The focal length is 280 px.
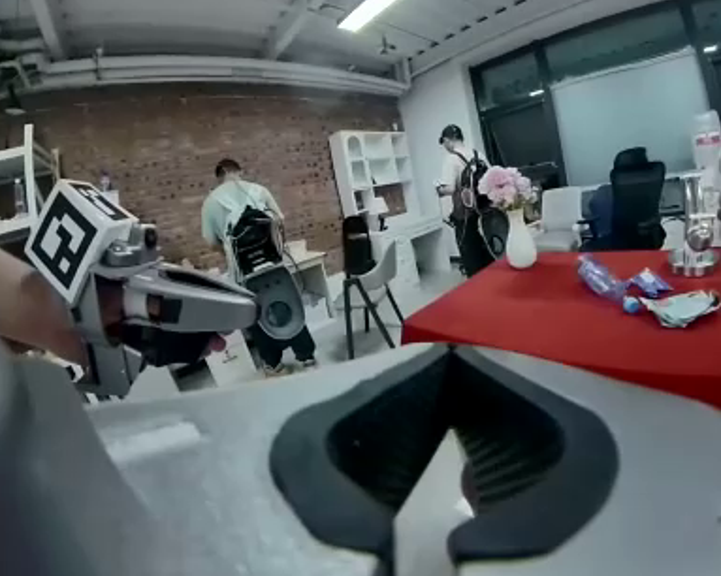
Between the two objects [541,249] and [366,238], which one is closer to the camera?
[541,249]

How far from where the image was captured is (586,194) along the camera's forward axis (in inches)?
88.56

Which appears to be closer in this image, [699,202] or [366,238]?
[699,202]

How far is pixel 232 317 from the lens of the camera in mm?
244

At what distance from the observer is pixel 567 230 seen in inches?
85.94

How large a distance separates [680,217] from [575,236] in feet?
3.662

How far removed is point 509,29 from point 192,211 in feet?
11.925

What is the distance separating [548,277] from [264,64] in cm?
287.7

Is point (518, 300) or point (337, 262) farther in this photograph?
point (337, 262)

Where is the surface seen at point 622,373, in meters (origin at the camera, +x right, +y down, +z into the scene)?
(0.379, 0.163, 0.328)

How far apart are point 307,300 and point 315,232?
2.463 feet

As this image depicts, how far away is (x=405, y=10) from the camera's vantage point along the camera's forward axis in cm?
189.7

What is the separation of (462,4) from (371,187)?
2239 millimetres

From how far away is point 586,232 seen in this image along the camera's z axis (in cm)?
185.9

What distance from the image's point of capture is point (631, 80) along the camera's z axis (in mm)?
1419

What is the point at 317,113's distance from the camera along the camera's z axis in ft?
9.649

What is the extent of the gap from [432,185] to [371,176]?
901mm

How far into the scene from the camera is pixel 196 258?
2.577 m

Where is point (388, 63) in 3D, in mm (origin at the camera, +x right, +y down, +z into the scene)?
(205, -2931, 3027)

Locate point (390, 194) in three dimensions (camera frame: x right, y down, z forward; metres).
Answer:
(0.356, -1.185, 3.538)

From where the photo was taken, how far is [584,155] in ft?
7.012

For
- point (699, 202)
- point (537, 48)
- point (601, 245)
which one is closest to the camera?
point (699, 202)

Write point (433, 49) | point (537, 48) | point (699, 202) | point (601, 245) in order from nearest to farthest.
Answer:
1. point (699, 202)
2. point (601, 245)
3. point (537, 48)
4. point (433, 49)
